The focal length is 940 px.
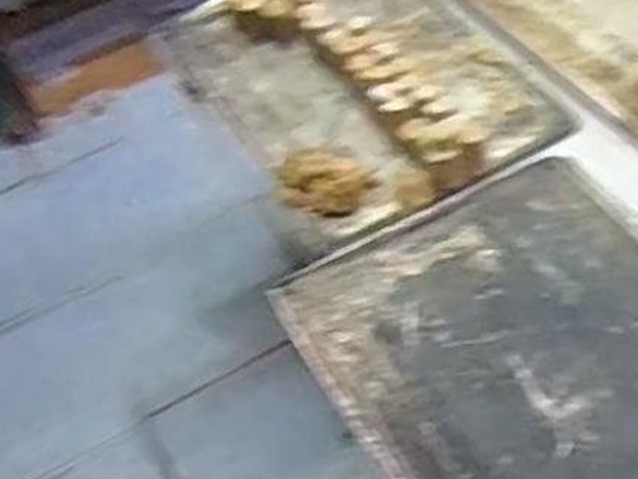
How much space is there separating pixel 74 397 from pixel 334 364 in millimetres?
1285

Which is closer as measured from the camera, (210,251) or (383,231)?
(383,231)

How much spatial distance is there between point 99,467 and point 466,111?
1160mm

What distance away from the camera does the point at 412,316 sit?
2.860 ft

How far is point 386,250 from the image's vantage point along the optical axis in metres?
0.927

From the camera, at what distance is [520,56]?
43.62 inches

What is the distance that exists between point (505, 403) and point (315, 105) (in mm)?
462

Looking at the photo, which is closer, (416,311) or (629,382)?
(629,382)

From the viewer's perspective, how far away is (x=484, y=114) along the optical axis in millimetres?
1029

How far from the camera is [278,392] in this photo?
1.814 meters

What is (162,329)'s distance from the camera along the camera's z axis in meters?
1.999

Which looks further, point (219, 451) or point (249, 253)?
point (249, 253)

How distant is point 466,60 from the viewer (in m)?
1.113

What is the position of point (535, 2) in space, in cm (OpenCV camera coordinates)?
(27.7, -30.0, 117.0)

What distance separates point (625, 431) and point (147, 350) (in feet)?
4.525

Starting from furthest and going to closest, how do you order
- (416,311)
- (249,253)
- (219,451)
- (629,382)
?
(249,253) → (219,451) → (416,311) → (629,382)

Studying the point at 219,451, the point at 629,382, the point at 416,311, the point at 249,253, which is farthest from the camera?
the point at 249,253

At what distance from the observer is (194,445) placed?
71.05 inches

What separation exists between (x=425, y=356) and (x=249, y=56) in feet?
1.755

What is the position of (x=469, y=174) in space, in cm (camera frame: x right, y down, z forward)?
(16.0, -6.8, 97.1)

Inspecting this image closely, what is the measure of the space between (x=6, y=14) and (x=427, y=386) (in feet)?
7.496

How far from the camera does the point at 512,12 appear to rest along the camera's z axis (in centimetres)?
116.7

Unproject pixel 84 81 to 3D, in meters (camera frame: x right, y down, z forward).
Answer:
(-0.651, -0.444, 2.740)
